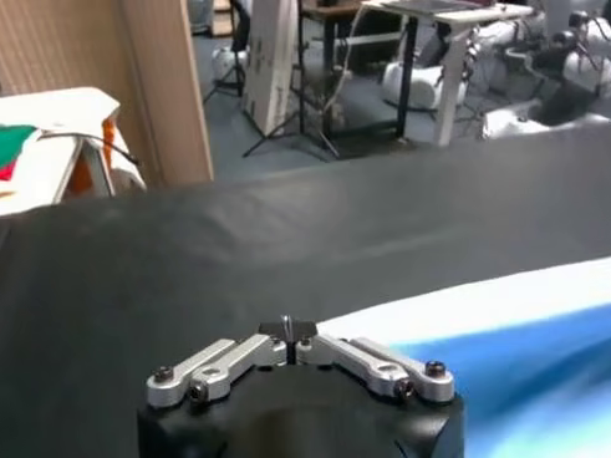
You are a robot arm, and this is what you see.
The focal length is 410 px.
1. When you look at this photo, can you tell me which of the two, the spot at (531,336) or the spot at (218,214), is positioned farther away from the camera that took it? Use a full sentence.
As for the spot at (531,336) and the spot at (218,214), the farther away is the spot at (218,214).
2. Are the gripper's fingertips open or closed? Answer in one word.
Closed
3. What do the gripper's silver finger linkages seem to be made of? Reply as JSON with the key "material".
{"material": "metal"}
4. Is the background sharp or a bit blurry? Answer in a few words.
A bit blurry
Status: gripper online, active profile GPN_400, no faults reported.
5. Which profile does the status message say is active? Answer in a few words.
GPN_400
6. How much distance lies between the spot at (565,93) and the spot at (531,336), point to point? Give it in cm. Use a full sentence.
Taking depth into account, the spot at (565,93) and the spot at (531,336) are 209.6 centimeters apart.
